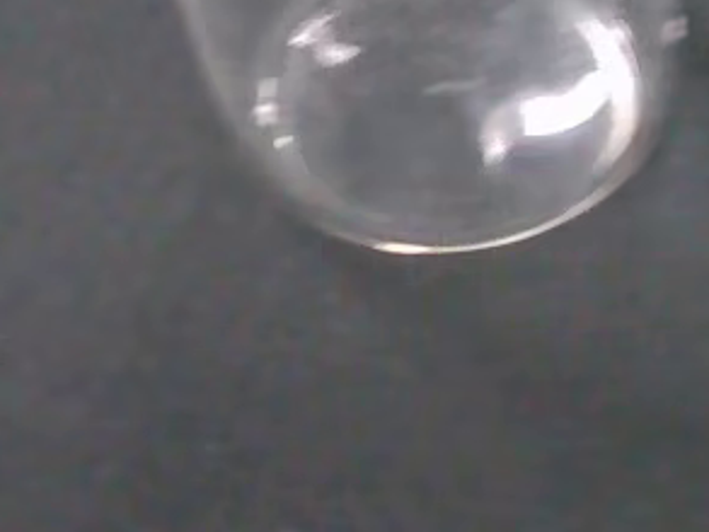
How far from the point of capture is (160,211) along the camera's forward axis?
0.216 m

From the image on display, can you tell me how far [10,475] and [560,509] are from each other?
0.071 m

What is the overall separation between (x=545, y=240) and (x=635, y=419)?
0.029m

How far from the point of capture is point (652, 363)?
7.63 inches

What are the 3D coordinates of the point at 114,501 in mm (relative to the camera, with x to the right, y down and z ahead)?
(-31, 31, 191)

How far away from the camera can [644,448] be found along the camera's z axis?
0.188 meters

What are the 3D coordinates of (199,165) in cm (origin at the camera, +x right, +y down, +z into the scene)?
(-2.3, -1.5, 22.0)

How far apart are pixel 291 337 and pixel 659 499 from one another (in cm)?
5.2

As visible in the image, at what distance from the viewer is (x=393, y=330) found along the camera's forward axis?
0.201 meters

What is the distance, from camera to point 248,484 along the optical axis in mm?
191

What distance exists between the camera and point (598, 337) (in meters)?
0.197

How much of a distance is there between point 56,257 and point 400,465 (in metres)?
0.061

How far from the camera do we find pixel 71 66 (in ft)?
0.770

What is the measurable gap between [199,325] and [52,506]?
0.032 m

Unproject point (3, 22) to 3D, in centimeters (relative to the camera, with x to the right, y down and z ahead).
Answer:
(-5.8, -4.1, 24.2)

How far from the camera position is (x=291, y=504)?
0.188m

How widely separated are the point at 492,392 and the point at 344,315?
2.3cm

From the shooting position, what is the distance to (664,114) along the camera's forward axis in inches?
8.44
